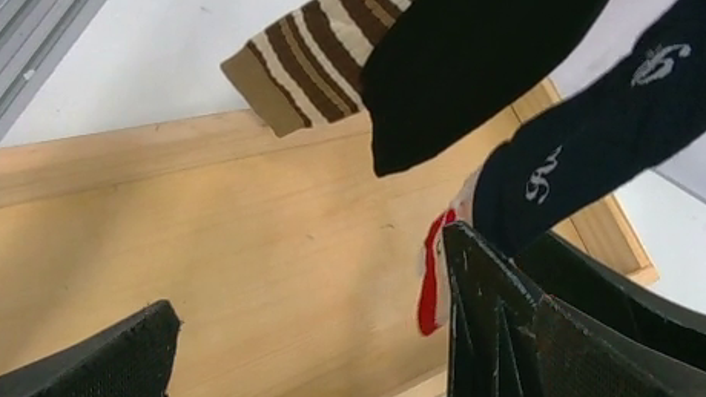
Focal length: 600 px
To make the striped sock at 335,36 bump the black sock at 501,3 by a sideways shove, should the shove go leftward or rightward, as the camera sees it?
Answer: Rightward.
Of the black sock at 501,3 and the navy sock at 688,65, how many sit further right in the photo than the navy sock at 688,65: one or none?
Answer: None.
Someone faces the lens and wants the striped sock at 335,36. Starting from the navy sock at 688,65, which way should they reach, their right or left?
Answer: Right.
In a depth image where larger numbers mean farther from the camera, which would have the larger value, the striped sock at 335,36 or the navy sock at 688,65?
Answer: The striped sock.
